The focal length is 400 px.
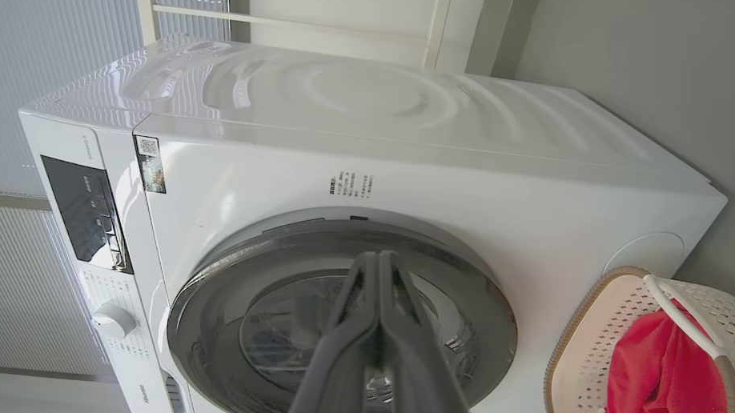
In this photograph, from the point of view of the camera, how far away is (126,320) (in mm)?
573

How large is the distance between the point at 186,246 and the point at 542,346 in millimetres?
550

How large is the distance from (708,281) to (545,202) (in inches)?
11.04

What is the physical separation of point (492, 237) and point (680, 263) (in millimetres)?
280

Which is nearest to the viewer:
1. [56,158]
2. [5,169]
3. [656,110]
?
[56,158]

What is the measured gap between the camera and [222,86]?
23.65 inches

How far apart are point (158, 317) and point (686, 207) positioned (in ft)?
2.421

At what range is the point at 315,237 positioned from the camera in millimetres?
439

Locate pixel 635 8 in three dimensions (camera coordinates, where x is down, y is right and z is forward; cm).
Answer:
(-37.2, 50.1, 74.4)

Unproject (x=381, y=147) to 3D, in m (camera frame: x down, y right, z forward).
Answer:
(-0.069, 0.015, 0.471)

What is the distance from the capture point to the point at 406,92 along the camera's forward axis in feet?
2.378

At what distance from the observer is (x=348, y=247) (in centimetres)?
44.4

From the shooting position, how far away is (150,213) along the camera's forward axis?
475 millimetres

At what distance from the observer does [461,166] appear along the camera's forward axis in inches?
18.00

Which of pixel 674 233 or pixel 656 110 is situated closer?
pixel 674 233

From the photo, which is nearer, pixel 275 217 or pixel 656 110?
pixel 275 217

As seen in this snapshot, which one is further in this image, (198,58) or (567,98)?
(567,98)

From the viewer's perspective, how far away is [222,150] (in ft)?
1.435

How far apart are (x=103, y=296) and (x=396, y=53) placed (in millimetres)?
1153

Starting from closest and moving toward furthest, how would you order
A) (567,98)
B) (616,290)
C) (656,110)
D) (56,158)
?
(56,158) < (616,290) < (656,110) < (567,98)

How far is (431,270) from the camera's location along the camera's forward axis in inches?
18.28

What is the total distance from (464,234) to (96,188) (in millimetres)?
453

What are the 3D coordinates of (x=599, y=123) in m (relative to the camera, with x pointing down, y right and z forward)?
(-0.146, 0.408, 0.697)
